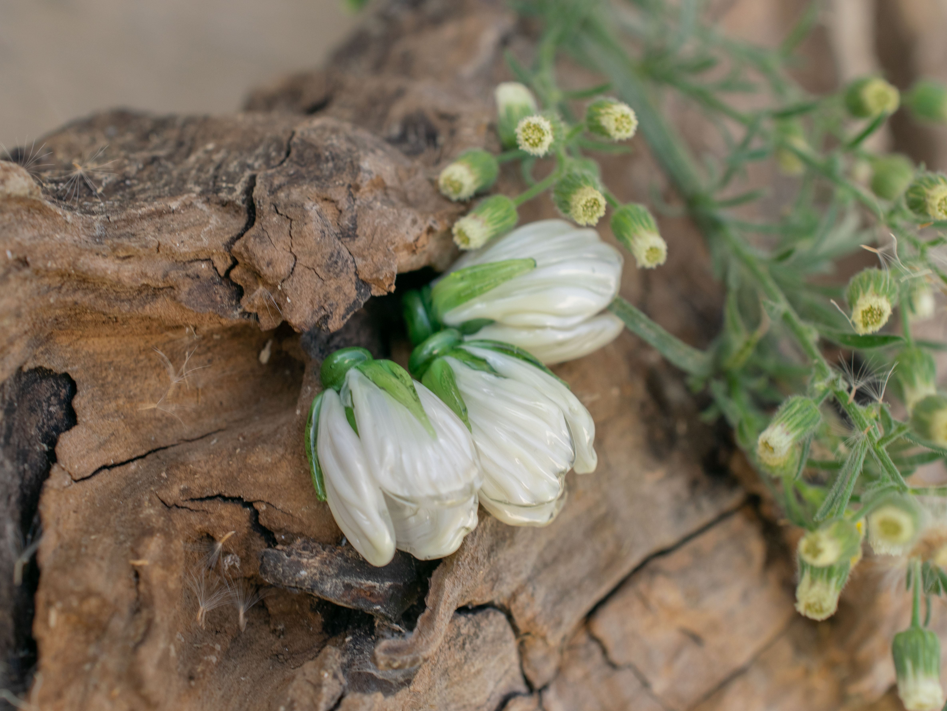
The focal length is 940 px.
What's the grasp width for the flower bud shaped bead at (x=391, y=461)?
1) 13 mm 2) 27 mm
1
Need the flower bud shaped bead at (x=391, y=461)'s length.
19 mm
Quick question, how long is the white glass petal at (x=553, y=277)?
17 mm
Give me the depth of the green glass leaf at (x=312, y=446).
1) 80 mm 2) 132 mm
1
